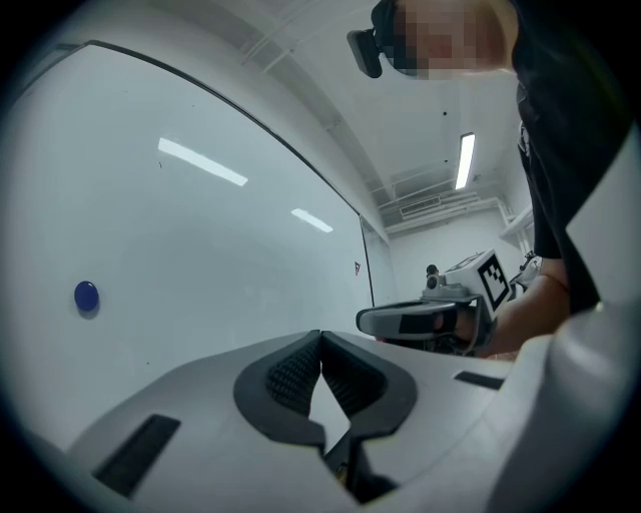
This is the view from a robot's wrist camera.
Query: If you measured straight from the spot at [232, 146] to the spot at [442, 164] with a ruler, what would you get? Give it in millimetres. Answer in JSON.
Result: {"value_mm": 3619}
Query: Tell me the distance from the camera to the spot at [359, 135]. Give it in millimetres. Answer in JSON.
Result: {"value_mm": 1827}
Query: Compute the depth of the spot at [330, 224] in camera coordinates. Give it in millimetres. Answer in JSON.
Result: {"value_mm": 504}
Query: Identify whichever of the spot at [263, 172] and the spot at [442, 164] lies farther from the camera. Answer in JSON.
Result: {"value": "spot at [442, 164]"}
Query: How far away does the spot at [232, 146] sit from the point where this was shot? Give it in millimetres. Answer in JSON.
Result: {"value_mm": 240}
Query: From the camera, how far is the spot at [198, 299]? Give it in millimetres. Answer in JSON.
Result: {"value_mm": 162}
